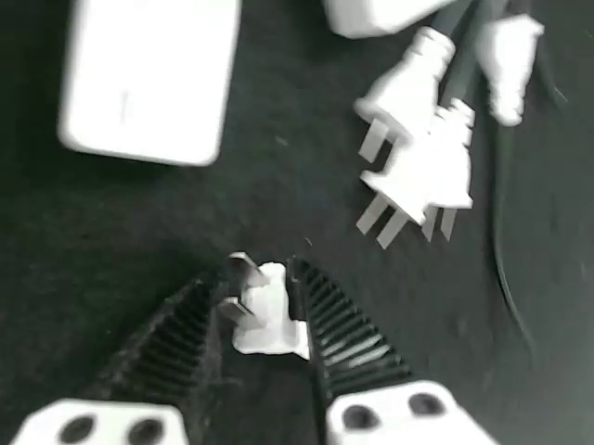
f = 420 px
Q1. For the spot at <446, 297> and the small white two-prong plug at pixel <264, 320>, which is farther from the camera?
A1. spot at <446, 297>

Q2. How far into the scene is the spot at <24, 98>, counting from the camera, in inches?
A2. 3.7

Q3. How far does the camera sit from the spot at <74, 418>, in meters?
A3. 0.073

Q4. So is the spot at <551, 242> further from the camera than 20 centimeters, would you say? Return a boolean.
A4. true

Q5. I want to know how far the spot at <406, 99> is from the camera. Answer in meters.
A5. 0.145

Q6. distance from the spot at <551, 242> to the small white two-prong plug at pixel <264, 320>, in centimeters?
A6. 21.0

